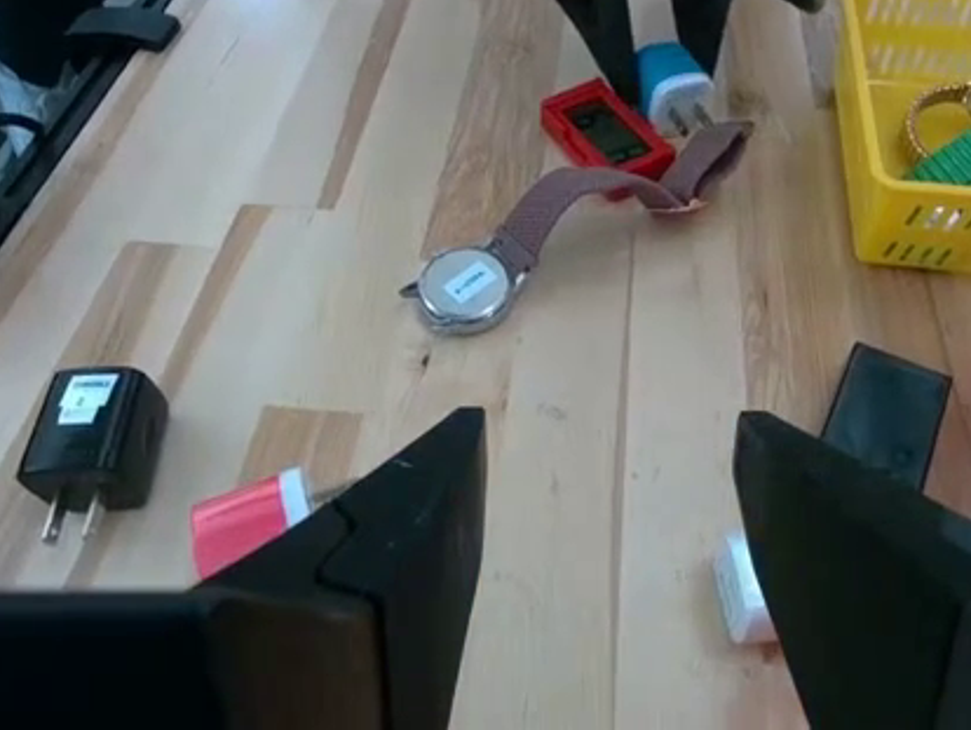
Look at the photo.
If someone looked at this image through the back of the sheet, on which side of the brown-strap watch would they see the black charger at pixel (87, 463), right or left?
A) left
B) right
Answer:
B
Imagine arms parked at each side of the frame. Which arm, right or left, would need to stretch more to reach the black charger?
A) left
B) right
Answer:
B
